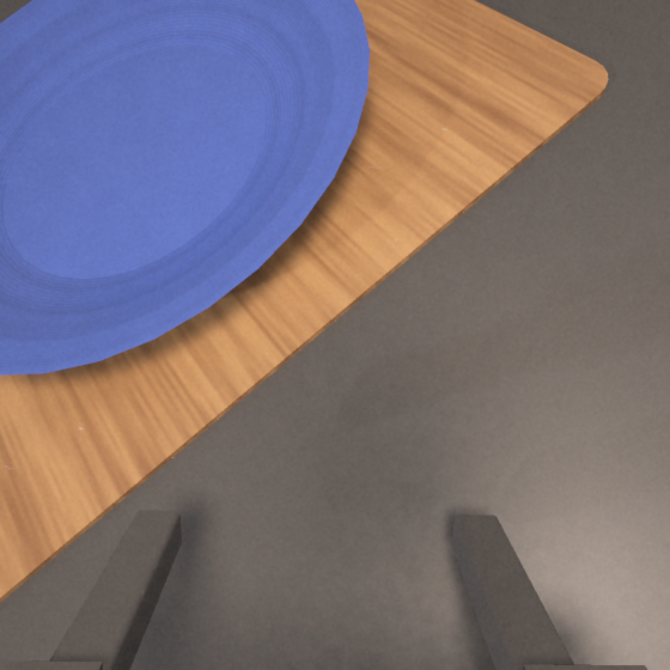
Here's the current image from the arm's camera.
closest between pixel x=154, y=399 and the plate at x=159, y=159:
Pixel x=154, y=399
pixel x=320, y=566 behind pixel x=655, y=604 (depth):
0.9 inches
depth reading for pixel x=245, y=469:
6.8 inches
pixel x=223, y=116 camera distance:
9.2 inches
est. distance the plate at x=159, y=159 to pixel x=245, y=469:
5.6 inches
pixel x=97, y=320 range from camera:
7.5 inches
